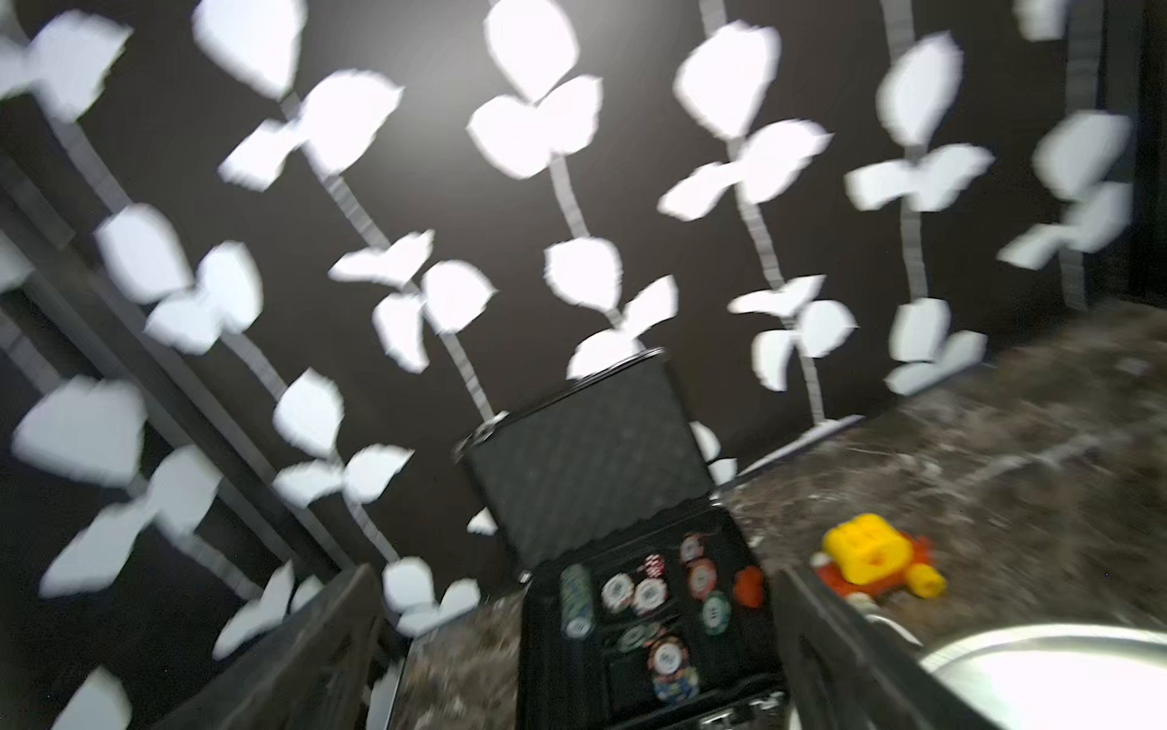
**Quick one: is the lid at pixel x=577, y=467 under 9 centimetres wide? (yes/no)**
no

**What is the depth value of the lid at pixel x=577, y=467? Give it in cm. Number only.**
54.4

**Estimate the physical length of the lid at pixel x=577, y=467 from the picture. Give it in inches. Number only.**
11.4

